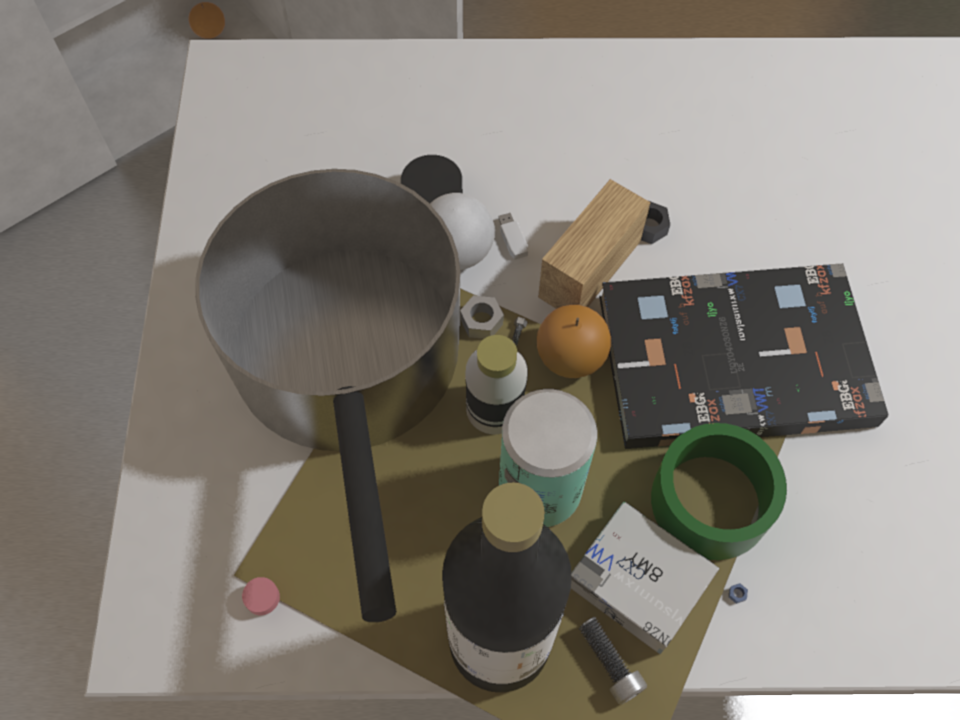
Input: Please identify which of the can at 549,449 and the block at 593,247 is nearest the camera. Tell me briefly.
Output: Pretty sure it's the can.
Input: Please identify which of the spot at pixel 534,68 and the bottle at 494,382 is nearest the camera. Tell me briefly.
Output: Pretty sure it's the bottle at 494,382.
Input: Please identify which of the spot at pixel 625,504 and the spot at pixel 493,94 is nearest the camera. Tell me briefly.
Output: Pretty sure it's the spot at pixel 625,504.
